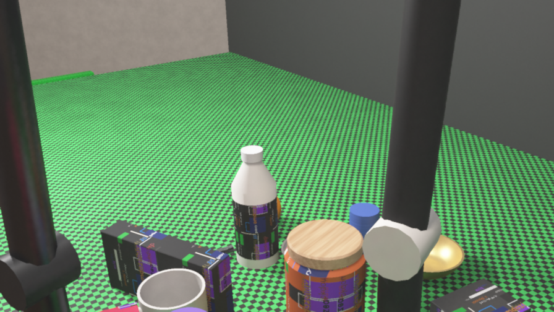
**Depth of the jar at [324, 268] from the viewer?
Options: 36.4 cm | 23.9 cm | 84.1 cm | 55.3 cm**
55.3 cm

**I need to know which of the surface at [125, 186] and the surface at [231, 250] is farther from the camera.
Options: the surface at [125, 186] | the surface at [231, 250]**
the surface at [125, 186]

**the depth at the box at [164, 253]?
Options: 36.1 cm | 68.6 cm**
68.6 cm

